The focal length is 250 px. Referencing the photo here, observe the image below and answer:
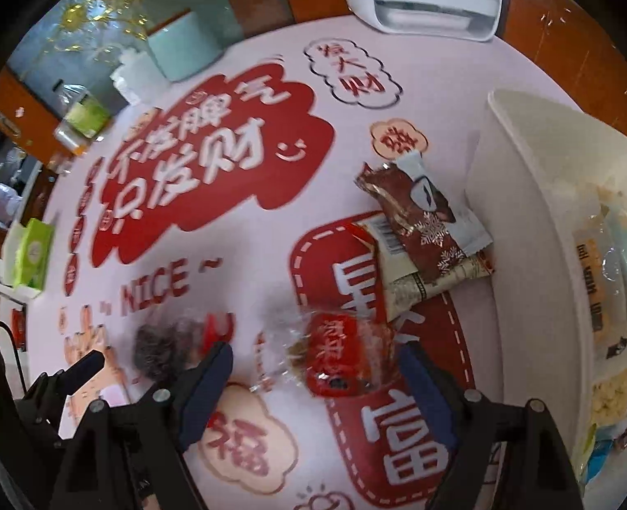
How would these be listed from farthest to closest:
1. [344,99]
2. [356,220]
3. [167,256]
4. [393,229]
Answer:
1. [344,99]
2. [167,256]
3. [356,220]
4. [393,229]

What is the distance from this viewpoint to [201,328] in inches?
6.55

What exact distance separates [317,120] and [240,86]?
0.15m

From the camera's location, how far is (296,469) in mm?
122

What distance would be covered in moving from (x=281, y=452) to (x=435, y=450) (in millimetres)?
103

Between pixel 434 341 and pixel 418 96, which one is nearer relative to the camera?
pixel 434 341

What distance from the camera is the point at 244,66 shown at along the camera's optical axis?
0.978ft

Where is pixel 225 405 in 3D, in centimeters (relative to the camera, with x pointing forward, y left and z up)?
(14.6, 6.3, -10.4)

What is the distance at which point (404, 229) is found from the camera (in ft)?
0.45

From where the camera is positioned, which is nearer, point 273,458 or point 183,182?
point 273,458

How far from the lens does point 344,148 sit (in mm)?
199

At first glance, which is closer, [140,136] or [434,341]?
[434,341]

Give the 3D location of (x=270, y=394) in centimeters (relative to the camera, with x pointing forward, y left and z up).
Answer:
(14.4, 2.8, -9.0)

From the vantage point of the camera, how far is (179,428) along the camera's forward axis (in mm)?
56

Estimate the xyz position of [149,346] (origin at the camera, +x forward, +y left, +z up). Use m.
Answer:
(0.153, 0.126, -0.067)

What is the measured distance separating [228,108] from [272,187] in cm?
15.3

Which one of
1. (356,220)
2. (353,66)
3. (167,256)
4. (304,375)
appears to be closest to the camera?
(304,375)

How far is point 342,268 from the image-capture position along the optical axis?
0.16 m

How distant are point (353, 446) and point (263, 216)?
0.17 meters

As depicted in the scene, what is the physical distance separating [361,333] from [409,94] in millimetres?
242

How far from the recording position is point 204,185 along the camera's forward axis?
21.6 centimetres

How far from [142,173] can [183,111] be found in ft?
0.36

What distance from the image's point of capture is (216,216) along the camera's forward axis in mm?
199
